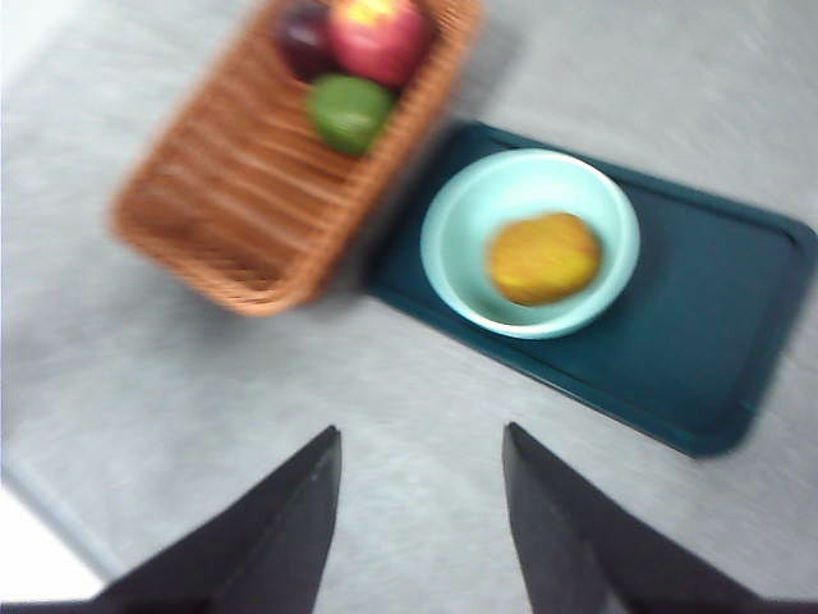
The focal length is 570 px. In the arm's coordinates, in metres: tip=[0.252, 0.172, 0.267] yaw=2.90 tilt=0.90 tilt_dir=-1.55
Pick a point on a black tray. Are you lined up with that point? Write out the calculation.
Black tray: pixel (678, 361)
Spot straight below the gripper: (548, 550)
Offset right in the picture ~ 0.087 m
Offset up in the picture ~ 0.103 m
Picture right, in the arm's axes = (cos(yaw), sin(yaw)) = (cos(2.90), sin(2.90)) = (-0.971, 0.239)
Picture up, in the arm's axes = (-sin(yaw), cos(yaw)) = (-0.239, -0.971)
Move = offset right * picture right + offset up * picture up = 0.087 * (-0.971, 0.239) + 0.103 * (-0.239, -0.971) = (-0.109, -0.079) m
New position = tip + move = (0.252, 0.172) + (-0.109, -0.079) = (0.143, 0.093) m
Distance to move = sqrt((-0.109)**2 + (-0.079)**2) = 0.135 m
Lined up (within 0.02 m)? 0.135 >= 0.02, so no
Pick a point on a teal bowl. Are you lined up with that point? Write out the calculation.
Teal bowl: pixel (520, 184)
Spot straight below the gripper: (548, 550)
Offset right in the picture ~ 0.008 m, ignoring height (the point only appears left of the landing spot because of the viewpoint)
Offset up in the picture ~ 0.217 m
Picture right, in the arm's axes = (cos(yaw), sin(yaw)) = (cos(2.90), sin(2.90)) = (-0.971, 0.239)
Picture up, in the arm's axes = (-sin(yaw), cos(yaw)) = (-0.239, -0.971)
Move = offset right * picture right + offset up * picture up = 0.008 * (-0.971, 0.239) + 0.217 * (-0.239, -0.971) = (-0.060, -0.209) m
New position = tip + move = (0.252, 0.172) + (-0.060, -0.209) = (0.192, -0.037) m
Distance to move = sqrt((-0.060)**2 + (-0.209)**2) = 0.217 m
Lined up (within 0.02 m)? 0.217 >= 0.02, so no
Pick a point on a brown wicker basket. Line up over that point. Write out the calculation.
Brown wicker basket: pixel (239, 201)
Spot straight below the gripper: (548, 550)
Offset right in the picture ~ -0.225 m
Offset up in the picture ~ 0.269 m
Picture right, in the arm's axes = (cos(yaw), sin(yaw)) = (cos(2.90), sin(2.90)) = (-0.971, 0.239)
Picture up, in the arm's axes = (-sin(yaw), cos(yaw)) = (-0.239, -0.971)
Move = offset right * picture right + offset up * picture up = -0.225 * (-0.971, 0.239) + 0.269 * (-0.239, -0.971) = (0.154, -0.315) m
New position = tip + move = (0.252, 0.172) + (0.154, -0.315) = (0.406, -0.143) m
Distance to move = sqrt(0.154**2 + (-0.315)**2) = 0.351 m
Lined up before moving (within 0.02 m)? 0.351 >= 0.02, so no
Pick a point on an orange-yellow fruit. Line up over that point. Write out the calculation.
Orange-yellow fruit: pixel (546, 256)
Spot straight below the gripper: (548, 550)
Offset right in the picture ~ 0.020 m
Offset up in the picture ~ 0.157 m
Picture right, in the arm's axes = (cos(yaw), sin(yaw)) = (cos(2.90), sin(2.90)) = (-0.971, 0.239)
Picture up, in the arm's axes = (-sin(yaw), cos(yaw)) = (-0.239, -0.971)
Move = offset right * picture right + offset up * picture up = 0.020 * (-0.971, 0.239) + 0.157 * (-0.239, -0.971) = (-0.057, -0.148) m
New position = tip + move = (0.252, 0.172) + (-0.057, -0.148) = (0.195, 0.024) m
Distance to move = sqrt((-0.057)**2 + (-0.148)**2) = 0.159 m
Lined up before moving (within 0.02 m)? 0.159 >= 0.02, so no
